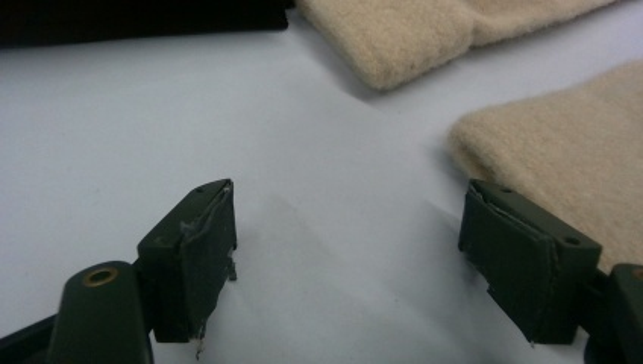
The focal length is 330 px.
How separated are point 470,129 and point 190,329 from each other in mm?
97

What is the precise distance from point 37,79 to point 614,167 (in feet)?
0.722

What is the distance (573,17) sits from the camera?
152mm

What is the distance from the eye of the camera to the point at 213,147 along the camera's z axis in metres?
0.125

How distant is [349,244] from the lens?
0.349ft

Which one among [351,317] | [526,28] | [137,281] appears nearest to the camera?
[137,281]

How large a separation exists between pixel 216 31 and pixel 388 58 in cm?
8.7

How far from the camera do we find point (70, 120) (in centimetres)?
13.2

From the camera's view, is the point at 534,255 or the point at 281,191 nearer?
the point at 534,255

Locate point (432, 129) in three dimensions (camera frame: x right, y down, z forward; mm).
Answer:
(44, -20, 129)

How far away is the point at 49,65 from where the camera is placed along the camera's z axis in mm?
148

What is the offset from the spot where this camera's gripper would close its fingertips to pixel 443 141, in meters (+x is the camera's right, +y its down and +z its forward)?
(0.038, -0.022, 0.013)

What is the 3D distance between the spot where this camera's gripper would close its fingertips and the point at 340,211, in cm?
0.4

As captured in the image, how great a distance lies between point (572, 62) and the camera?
0.147m

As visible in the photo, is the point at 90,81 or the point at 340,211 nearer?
the point at 340,211

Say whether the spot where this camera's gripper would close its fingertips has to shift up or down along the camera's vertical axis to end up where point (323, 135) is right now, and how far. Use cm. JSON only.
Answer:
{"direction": "up", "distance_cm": 2.4}

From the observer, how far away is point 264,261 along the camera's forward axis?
0.104m

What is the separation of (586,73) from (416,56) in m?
0.081

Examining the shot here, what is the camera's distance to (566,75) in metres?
0.143

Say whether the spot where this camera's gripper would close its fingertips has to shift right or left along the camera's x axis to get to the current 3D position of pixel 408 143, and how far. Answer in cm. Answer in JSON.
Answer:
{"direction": "right", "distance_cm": 2.5}

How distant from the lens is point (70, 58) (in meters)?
0.150

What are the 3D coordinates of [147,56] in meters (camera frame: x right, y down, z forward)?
(-0.079, -0.057, 0.149)

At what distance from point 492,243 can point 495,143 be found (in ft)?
0.126

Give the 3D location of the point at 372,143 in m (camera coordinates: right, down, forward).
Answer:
(0.019, -0.015, 0.125)

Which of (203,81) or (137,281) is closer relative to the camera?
(137,281)

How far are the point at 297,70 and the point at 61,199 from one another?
102mm

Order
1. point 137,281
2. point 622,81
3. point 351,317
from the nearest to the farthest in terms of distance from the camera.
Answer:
point 137,281
point 351,317
point 622,81
